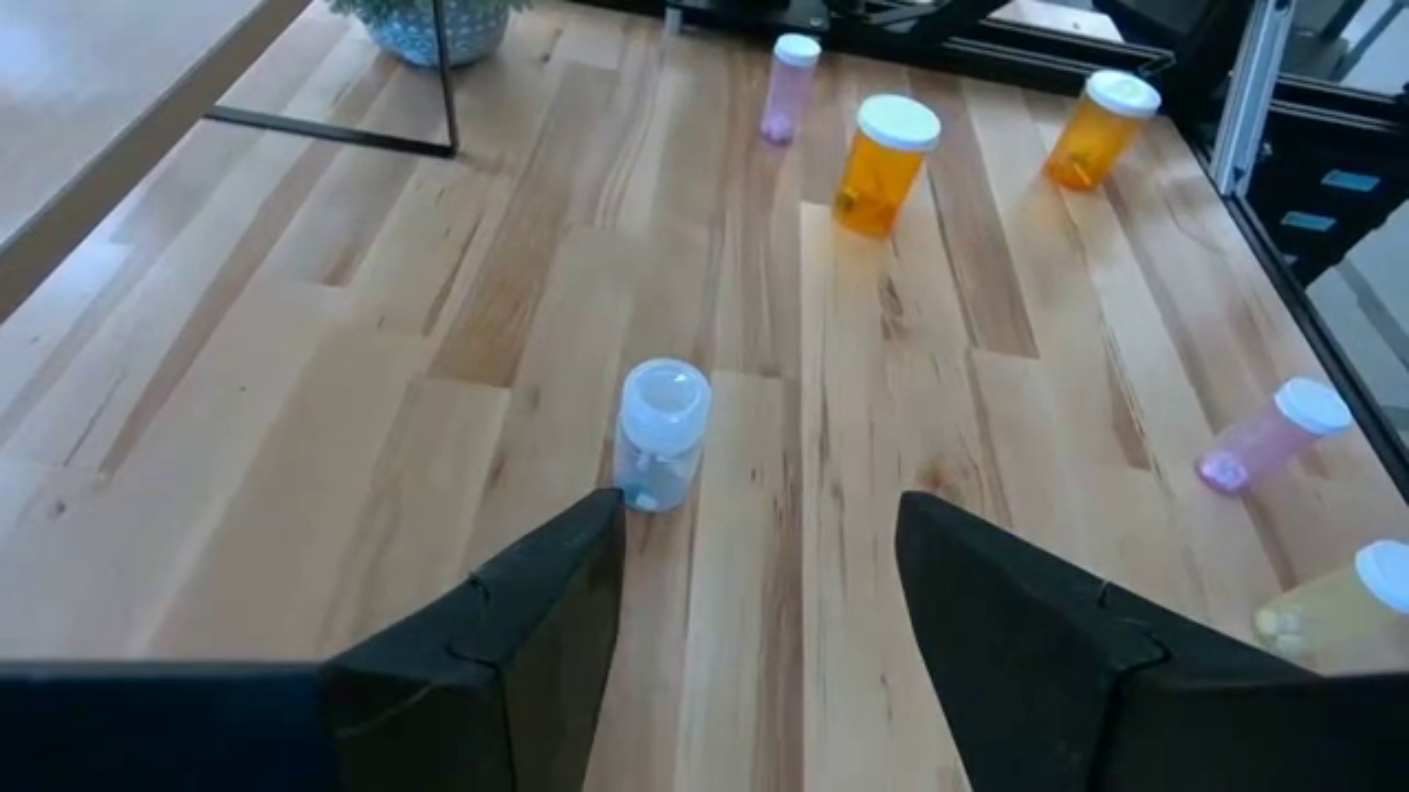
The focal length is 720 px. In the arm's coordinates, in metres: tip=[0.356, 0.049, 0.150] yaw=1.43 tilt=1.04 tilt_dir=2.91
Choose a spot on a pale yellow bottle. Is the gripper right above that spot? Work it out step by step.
Pale yellow bottle: pixel (1344, 606)
Going straight down, the gripper lands at: (670, 778)
Offset right in the image ≈ 0.258 m
Offset up in the image ≈ 0.058 m
Image right, in the arm's axes = (cos(yaw), sin(yaw)) = (cos(1.43), sin(1.43)) = (0.140, 0.990)
Image up, in the arm's axes = (-sin(yaw), cos(yaw)) = (-0.990, 0.140)
Move = offset right × image right + offset up × image up = 0.258 × (0.140, 0.990) + 0.058 × (-0.990, 0.140) = (-0.021, 0.264) m
Target = tip + move = (0.356, 0.049) + (-0.021, 0.264) = (0.335, 0.313) m
Length of the move = √((-0.021)² + 0.264²) = 0.265 m
Lined up (within 0.02 m)? 0.265 ≥ 0.02, so no
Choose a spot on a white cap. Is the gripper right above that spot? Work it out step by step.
White cap: pixel (897, 122)
Going straight down, the gripper lands at: (670, 778)
Offset right in the image ≈ 0.108 m
Offset up in the image ≈ 0.312 m
Image right, in the arm's axes = (cos(yaw), sin(yaw)) = (cos(1.43), sin(1.43)) = (0.140, 0.990)
Image up, in the arm's axes = (-sin(yaw), cos(yaw)) = (-0.990, 0.140)
Move = offset right × image right + offset up × image up = 0.108 × (0.140, 0.990) + 0.312 × (-0.990, 0.140) = (-0.294, 0.151) m
Target = tip + move = (0.356, 0.049) + (-0.294, 0.151) = (0.062, 0.200) m
Length of the move = √((-0.294)² + 0.151²) = 0.331 m
Lined up (within 0.02 m)? 0.331 ≥ 0.02, so no
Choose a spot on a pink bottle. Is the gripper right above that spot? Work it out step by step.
Pink bottle: pixel (1304, 414)
Going straight down, the gripper lands at: (670, 778)
Offset right in the image ≈ 0.269 m
Offset up in the image ≈ 0.137 m
Image right, in the arm's axes = (cos(yaw), sin(yaw)) = (cos(1.43), sin(1.43)) = (0.140, 0.990)
Image up, in the arm's axes = (-sin(yaw), cos(yaw)) = (-0.990, 0.140)
Move = offset right × image right + offset up × image up = 0.269 × (0.140, 0.990) + 0.137 × (-0.990, 0.140) = (-0.098, 0.285) m
Target = tip + move = (0.356, 0.049) + (-0.098, 0.285) = (0.258, 0.334) m
Length of the move = √((-0.098)² + 0.285²) = 0.301 m
Lined up (within 0.02 m)? 0.301 ≥ 0.02, so no
